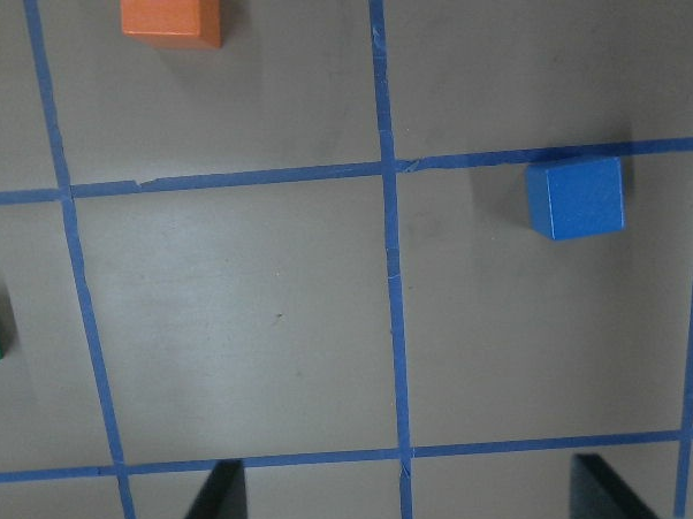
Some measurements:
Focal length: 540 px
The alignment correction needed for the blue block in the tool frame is 12.5 centimetres to the right and 8.9 centimetres up.
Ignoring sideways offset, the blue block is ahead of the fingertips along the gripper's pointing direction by 20.1 centimetres.
